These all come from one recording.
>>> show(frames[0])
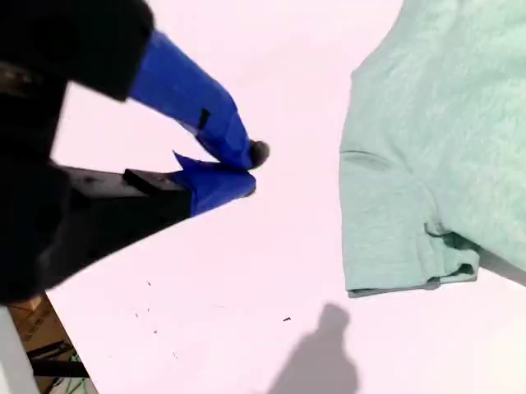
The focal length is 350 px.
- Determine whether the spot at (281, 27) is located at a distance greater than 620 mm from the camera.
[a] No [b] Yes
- [a] No
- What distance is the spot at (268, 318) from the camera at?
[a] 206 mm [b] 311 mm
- [a] 206 mm
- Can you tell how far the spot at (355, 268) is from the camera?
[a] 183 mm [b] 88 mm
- [a] 183 mm
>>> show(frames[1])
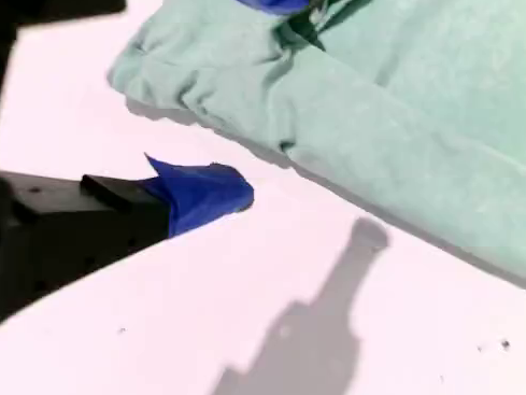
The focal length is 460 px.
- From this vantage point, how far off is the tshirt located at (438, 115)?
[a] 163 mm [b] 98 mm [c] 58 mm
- [a] 163 mm
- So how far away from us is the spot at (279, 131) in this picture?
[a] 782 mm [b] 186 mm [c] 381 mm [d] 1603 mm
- [b] 186 mm
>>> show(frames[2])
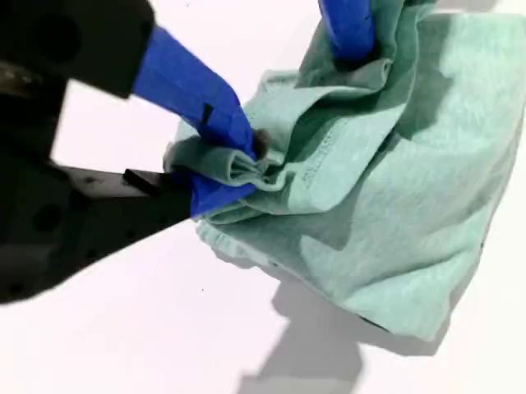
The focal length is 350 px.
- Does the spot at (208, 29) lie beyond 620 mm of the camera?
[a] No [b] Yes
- [a] No
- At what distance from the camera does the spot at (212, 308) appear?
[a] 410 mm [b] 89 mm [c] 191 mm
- [c] 191 mm
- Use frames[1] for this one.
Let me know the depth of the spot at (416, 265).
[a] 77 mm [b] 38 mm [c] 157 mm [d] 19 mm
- [c] 157 mm
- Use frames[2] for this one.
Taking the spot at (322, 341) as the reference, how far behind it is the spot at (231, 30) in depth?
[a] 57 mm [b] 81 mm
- [b] 81 mm
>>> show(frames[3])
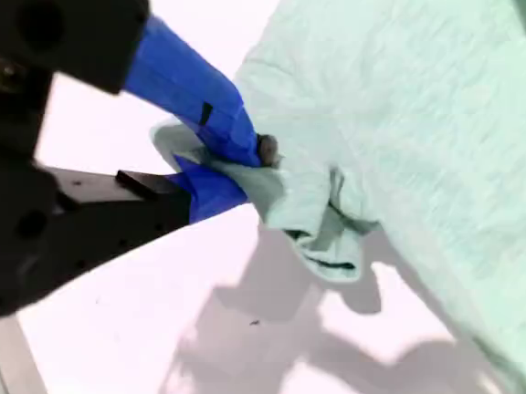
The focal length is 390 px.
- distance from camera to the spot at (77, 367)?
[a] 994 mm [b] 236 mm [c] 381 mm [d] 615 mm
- [b] 236 mm
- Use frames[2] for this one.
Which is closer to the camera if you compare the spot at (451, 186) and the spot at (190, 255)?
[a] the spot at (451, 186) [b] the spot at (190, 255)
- [a] the spot at (451, 186)
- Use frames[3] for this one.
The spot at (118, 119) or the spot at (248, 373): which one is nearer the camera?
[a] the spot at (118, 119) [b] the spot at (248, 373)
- [b] the spot at (248, 373)
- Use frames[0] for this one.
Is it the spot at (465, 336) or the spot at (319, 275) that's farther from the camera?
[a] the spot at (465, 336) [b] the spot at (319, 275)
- [b] the spot at (319, 275)
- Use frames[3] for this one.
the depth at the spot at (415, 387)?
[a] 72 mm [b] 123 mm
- [b] 123 mm
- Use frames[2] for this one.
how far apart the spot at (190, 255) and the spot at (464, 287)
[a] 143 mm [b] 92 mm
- [a] 143 mm
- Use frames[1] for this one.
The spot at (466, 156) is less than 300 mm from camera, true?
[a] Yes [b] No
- [a] Yes
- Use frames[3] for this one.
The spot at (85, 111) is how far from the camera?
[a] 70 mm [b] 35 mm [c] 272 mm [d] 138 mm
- [c] 272 mm
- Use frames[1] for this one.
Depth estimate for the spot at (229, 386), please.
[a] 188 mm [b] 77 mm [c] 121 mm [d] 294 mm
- [a] 188 mm
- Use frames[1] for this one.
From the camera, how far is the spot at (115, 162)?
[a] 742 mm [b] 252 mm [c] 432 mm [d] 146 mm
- [b] 252 mm
